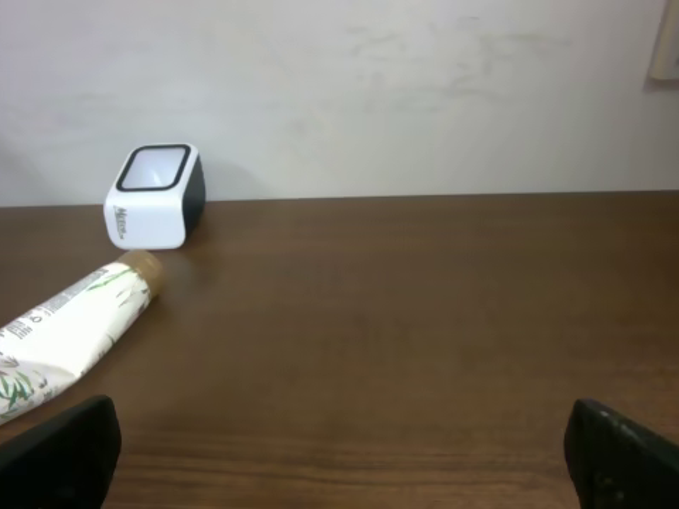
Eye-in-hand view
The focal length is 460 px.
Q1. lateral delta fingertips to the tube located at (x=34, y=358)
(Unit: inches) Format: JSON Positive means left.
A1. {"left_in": 8.6}

